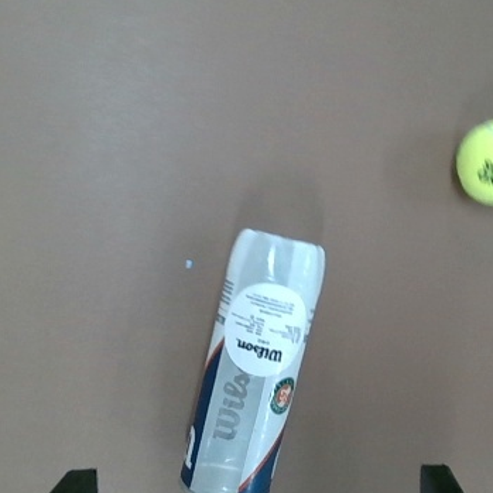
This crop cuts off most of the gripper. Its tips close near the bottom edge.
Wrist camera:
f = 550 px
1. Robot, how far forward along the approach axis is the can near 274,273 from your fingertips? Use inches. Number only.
9.7
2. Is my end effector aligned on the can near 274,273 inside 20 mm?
No.
